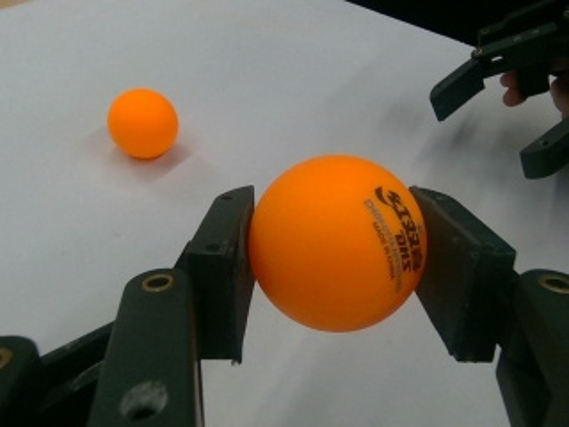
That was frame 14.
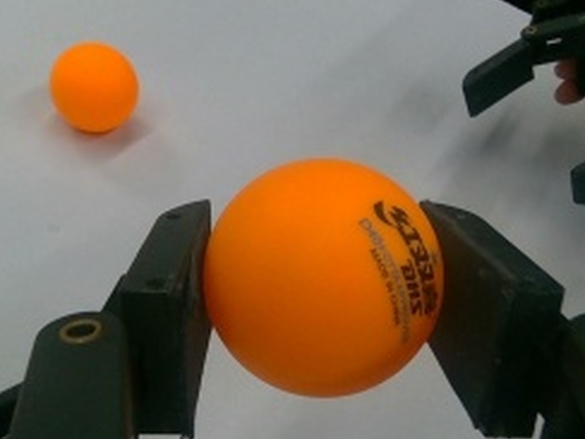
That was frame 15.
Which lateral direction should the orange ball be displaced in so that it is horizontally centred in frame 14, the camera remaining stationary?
right

